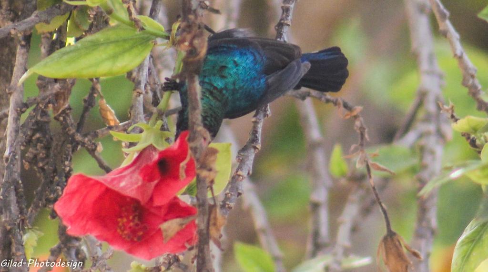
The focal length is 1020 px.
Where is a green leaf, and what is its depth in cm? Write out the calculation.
Position in the image: (97, 55)
Endpoints: (21, 79), (154, 39)
Apparent size = sqrt((154 - 21)**2 + (79 - 39)**2) = 139 px
Physical size ~ 5.0 cm
Depth = focal length * physical size / apparent size = 1020 * 5.0 / 139 = 36.7 cm
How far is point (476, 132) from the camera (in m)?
0.40
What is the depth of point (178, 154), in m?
0.35
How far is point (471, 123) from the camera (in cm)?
39.5
